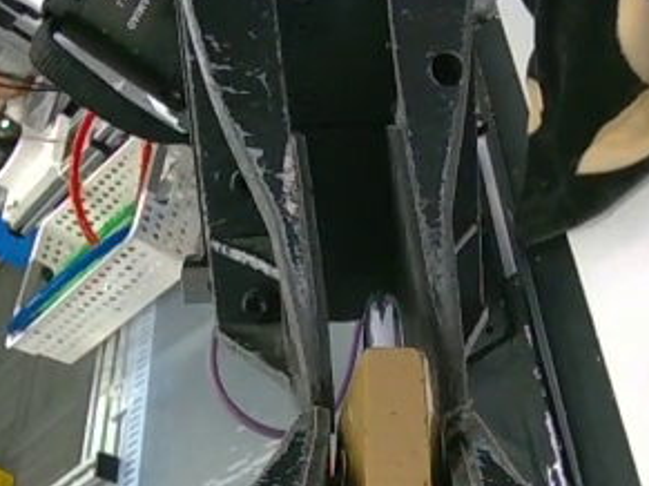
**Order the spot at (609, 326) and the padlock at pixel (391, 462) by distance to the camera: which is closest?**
the padlock at pixel (391, 462)

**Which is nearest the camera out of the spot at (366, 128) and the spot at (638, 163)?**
the spot at (366, 128)

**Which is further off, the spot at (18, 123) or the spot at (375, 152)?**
the spot at (18, 123)

